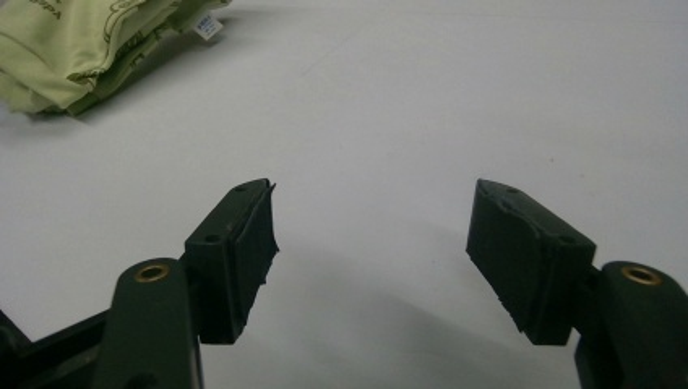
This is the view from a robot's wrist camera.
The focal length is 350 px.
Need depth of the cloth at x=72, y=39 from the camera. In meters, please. ~0.256 m.
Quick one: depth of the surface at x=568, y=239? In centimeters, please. ~6.8 cm.
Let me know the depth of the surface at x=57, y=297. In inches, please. ~5.8 in.
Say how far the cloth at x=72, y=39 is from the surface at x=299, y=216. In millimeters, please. ~236 mm.
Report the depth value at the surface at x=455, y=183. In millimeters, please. ~161 mm.
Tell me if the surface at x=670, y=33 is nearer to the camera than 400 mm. Yep.
